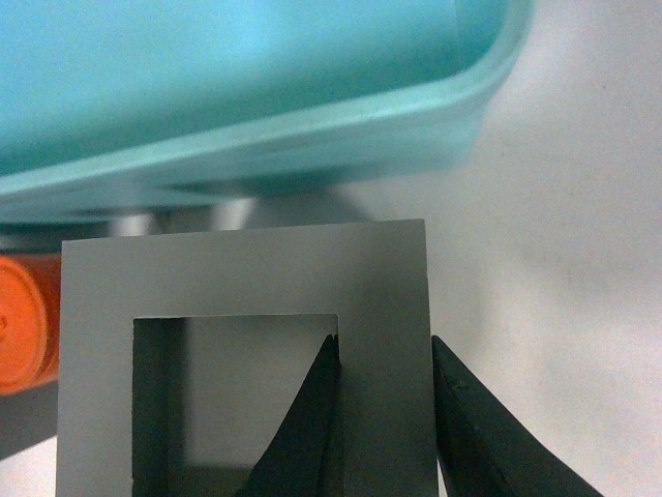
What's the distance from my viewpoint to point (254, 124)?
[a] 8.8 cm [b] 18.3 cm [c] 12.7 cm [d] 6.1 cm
[a]

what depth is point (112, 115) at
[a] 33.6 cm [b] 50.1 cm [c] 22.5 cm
[c]

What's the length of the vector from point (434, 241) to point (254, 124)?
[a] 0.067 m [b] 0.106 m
[b]

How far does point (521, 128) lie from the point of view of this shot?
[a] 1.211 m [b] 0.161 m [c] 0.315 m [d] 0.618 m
[b]

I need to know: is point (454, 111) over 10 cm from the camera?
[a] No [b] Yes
[a]

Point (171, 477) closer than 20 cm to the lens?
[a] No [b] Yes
[b]

